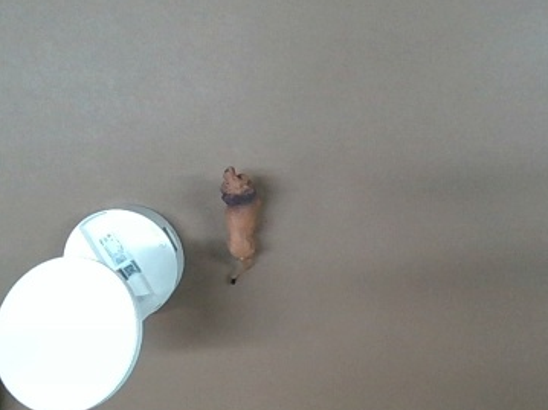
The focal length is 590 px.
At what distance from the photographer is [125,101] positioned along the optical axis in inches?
24.41

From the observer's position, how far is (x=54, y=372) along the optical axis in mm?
425

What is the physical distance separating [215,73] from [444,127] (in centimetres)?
23.9

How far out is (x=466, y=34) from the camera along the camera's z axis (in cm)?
59.9

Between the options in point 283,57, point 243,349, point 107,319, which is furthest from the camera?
point 243,349

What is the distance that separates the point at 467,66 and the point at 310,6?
0.167 metres

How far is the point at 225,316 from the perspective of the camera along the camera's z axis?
64.9cm

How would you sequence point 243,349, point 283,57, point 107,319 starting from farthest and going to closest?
point 243,349, point 283,57, point 107,319

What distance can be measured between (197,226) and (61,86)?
0.641ft

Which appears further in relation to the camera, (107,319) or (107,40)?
(107,40)

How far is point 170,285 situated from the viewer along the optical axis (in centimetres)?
61.1

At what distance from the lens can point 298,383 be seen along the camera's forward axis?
65.7cm

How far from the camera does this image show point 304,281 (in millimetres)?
640

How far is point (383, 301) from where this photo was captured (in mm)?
639

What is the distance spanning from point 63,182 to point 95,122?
2.83 inches

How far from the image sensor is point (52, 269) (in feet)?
1.438

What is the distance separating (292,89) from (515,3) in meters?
0.233

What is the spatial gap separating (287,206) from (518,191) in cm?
24.3

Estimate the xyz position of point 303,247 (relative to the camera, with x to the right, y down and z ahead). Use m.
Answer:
(0.031, 0.047, 0.634)

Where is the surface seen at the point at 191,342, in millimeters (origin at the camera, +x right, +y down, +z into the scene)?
(-92, 154, 655)

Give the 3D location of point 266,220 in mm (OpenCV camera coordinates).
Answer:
(-8, 17, 632)

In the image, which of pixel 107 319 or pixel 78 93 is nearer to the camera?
pixel 107 319
